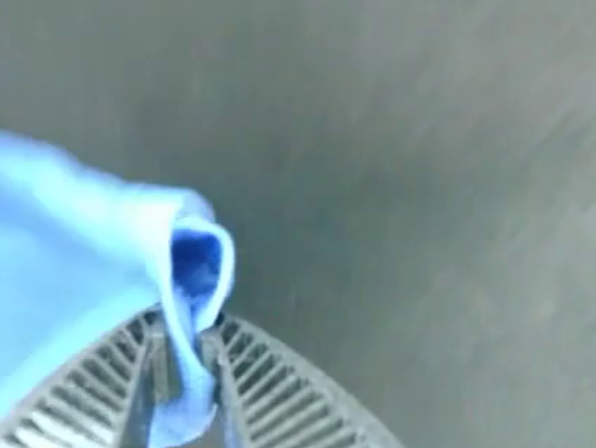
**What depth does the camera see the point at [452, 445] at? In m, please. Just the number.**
0.268

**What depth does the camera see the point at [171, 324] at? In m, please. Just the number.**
0.124

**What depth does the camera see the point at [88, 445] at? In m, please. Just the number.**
0.088

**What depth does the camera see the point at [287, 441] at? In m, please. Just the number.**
0.093

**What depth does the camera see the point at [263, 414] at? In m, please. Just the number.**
0.101

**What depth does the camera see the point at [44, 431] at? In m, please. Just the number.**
0.089

